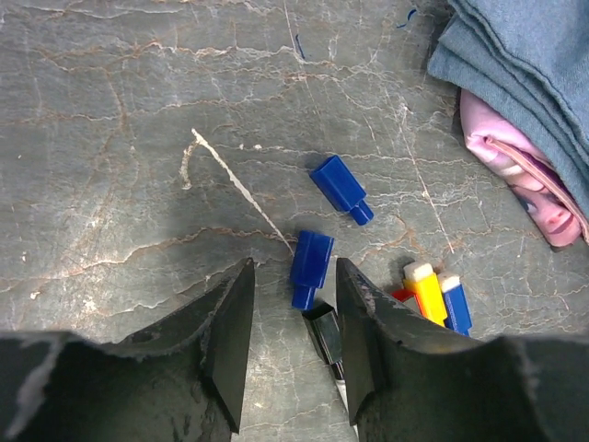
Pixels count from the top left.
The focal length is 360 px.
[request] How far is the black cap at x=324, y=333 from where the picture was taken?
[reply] Approximately 15.6 cm.
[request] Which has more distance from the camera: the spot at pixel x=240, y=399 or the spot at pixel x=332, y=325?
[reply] The spot at pixel x=332, y=325.
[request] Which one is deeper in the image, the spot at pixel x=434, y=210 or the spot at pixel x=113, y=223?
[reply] The spot at pixel x=434, y=210.
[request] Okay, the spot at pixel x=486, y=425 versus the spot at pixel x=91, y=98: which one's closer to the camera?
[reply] The spot at pixel x=486, y=425.
